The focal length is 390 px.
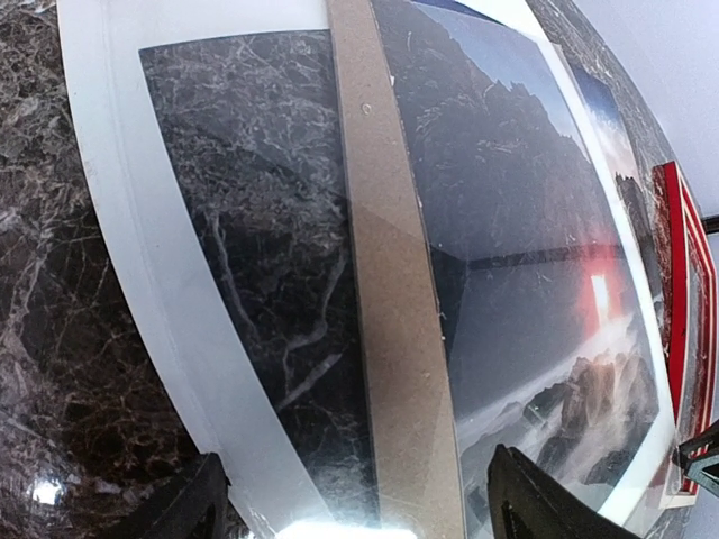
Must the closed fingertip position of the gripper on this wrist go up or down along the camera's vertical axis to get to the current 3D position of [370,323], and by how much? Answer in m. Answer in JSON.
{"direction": "up", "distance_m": 0.037}

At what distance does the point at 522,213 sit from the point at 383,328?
0.101 m

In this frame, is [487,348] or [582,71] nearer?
[487,348]

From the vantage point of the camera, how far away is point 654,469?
0.265m

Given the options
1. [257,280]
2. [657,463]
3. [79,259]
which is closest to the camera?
[79,259]

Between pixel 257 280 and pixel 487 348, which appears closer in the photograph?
pixel 257 280

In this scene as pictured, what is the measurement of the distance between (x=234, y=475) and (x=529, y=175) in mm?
192

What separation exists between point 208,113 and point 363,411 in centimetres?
10.7

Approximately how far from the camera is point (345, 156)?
0.129 meters

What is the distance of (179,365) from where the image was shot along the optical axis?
0.096 m

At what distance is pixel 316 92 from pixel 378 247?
0.060m

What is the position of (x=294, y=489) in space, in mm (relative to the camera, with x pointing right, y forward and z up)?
(-17, 104, -67)

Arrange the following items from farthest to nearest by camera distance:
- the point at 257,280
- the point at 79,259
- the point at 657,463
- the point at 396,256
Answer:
the point at 657,463
the point at 396,256
the point at 257,280
the point at 79,259

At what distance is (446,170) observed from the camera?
15.3cm

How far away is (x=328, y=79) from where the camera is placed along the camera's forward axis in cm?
13.2

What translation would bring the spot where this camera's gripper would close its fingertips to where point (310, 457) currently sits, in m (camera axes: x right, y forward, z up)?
(-0.015, 0.017, -0.004)

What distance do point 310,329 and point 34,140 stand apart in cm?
10.2

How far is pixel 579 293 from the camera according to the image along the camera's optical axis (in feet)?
0.647

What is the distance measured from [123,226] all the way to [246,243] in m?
0.036

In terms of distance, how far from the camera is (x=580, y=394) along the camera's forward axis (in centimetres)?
18.7

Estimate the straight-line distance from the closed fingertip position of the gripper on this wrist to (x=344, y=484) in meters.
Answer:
0.027

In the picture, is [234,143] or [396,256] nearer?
[234,143]

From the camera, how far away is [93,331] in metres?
0.085

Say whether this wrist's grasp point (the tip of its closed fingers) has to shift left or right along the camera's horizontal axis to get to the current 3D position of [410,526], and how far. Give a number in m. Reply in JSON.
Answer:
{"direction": "right", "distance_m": 0.020}

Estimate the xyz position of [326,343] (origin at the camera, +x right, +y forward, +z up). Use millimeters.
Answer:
(-7, 118, -22)

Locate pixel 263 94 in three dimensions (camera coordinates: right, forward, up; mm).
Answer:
(-29, 118, 59)

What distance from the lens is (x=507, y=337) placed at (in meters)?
0.158
